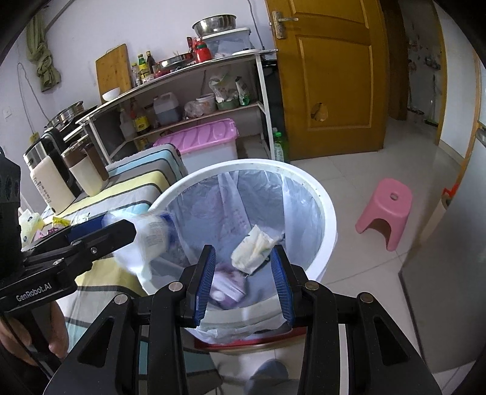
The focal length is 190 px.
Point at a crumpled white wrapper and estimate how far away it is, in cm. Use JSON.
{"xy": [255, 248], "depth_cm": 28.5}
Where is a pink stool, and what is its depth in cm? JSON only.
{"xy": [386, 210], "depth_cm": 56.1}
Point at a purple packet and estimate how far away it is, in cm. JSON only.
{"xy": [228, 286], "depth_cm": 24.5}
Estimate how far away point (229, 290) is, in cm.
24.3
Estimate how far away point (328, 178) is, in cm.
102.1
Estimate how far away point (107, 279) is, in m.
0.175
